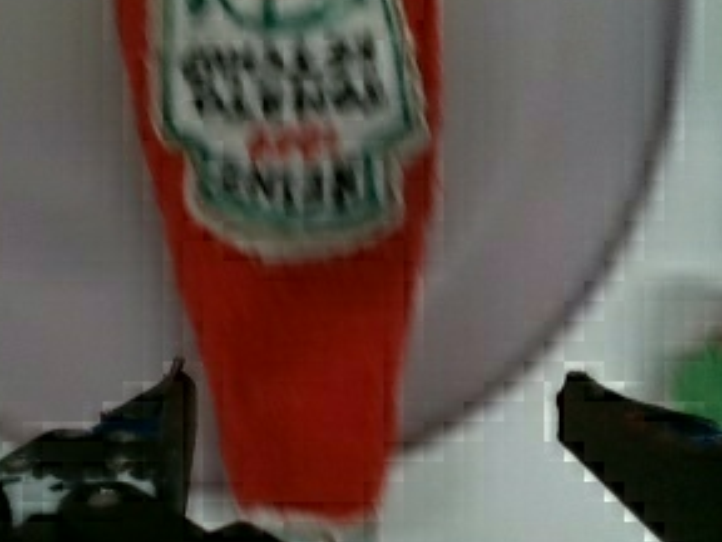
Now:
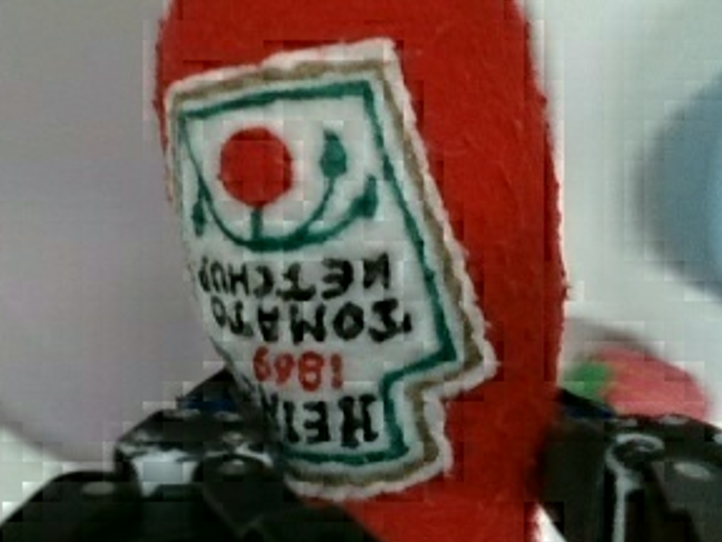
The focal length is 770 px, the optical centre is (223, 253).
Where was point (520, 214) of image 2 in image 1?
moved
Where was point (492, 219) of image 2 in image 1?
moved
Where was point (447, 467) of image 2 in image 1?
moved
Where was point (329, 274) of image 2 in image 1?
moved
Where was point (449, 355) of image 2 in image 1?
moved
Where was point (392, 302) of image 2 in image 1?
moved
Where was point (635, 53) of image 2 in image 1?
out of view
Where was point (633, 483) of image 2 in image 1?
on the gripper
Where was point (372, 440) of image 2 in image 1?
moved
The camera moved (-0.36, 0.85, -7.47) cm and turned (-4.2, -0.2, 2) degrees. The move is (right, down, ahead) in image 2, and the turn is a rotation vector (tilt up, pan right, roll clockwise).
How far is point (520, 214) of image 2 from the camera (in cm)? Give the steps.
In image 1: it moved, so can't triangulate
Depth ~ 11.0 cm
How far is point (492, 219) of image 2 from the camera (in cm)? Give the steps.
In image 1: it moved, so can't triangulate
Depth ~ 11.0 cm
